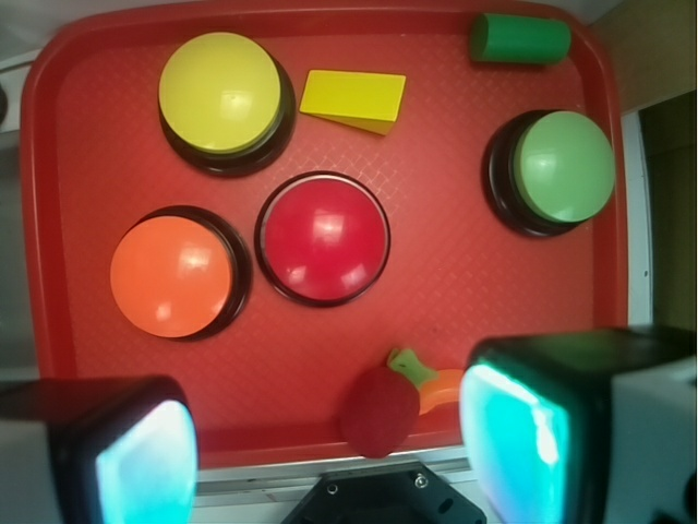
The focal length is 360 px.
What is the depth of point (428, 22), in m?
0.233
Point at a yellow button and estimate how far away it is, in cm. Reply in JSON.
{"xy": [219, 81], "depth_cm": 19.9}
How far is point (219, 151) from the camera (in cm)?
20.4
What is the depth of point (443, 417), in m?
0.249
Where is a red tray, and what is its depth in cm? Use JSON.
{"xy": [464, 281], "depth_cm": 24.9}
